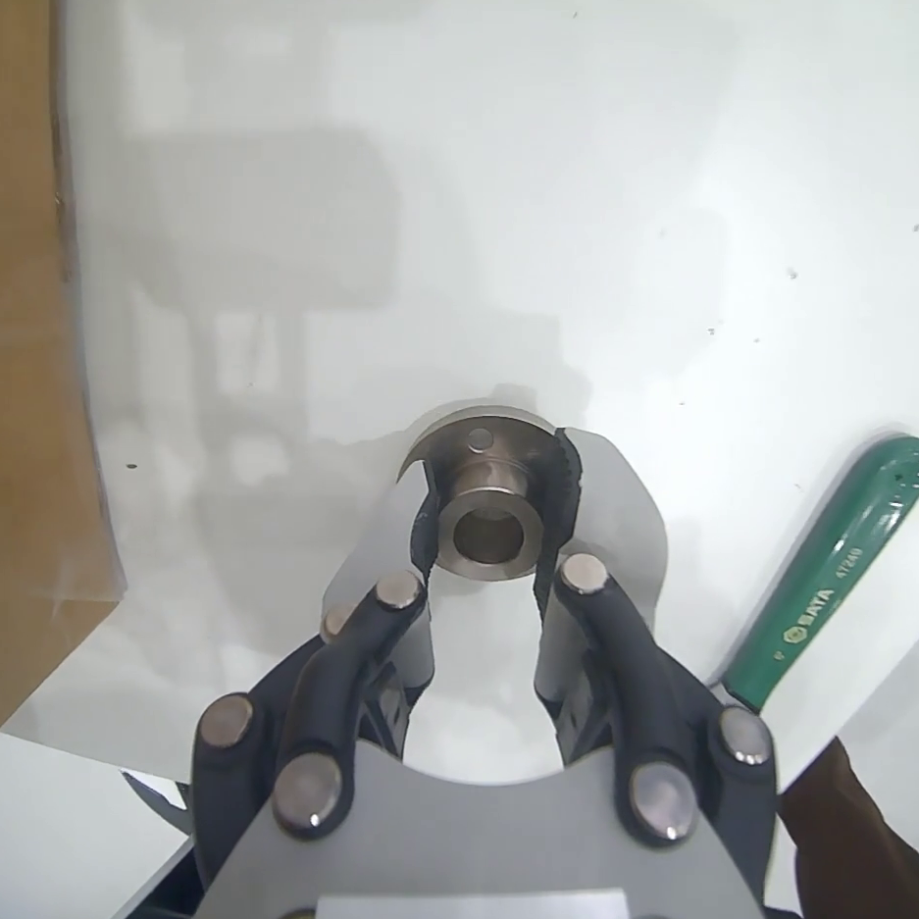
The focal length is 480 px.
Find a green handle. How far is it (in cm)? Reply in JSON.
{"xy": [887, 481], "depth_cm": 13.0}
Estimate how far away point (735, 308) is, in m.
0.12
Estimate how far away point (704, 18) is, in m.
0.09
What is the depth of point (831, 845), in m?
0.54
